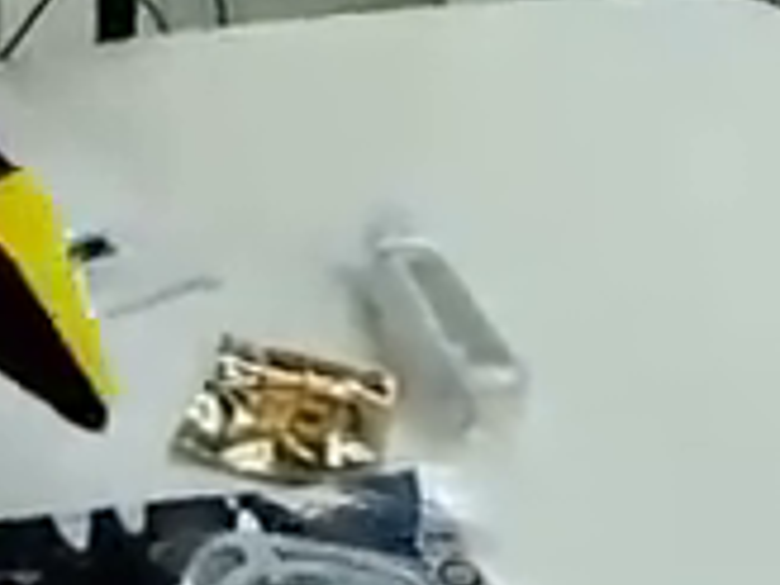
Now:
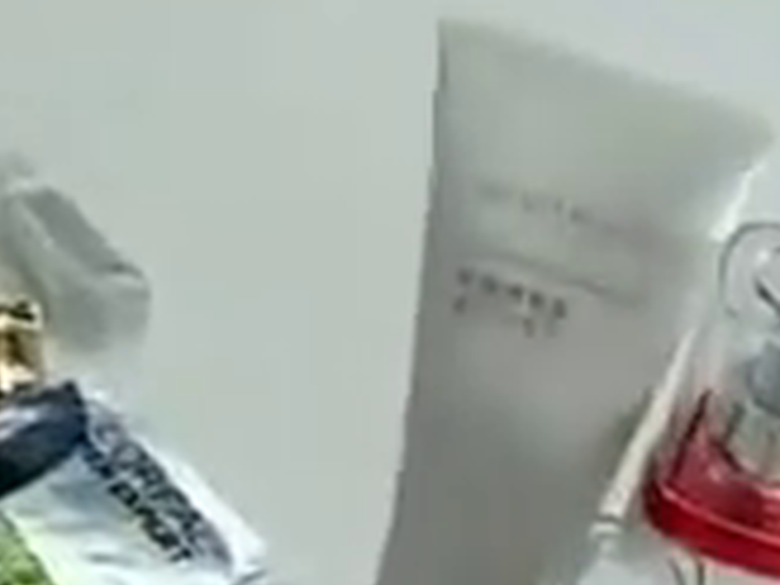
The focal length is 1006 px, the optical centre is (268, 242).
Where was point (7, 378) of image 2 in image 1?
[338, 450]
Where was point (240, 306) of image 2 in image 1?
[624, 431]
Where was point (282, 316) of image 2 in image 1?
[670, 452]
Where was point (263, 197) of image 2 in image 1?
[667, 317]
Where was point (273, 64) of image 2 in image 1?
[691, 182]
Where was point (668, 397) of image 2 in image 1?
out of view
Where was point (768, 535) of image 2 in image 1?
out of view
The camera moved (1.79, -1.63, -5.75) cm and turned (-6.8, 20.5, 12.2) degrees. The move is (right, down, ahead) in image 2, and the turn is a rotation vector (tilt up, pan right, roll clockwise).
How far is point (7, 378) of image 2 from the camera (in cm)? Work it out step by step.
Match in image 1: (338, 450)
Lens distortion: too large to triangulate
Depth by eye ≈ 36.0 cm
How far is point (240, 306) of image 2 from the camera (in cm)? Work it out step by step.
Match in image 1: (624, 431)
Lens distortion: too large to triangulate
Depth by eye ≈ 40.8 cm
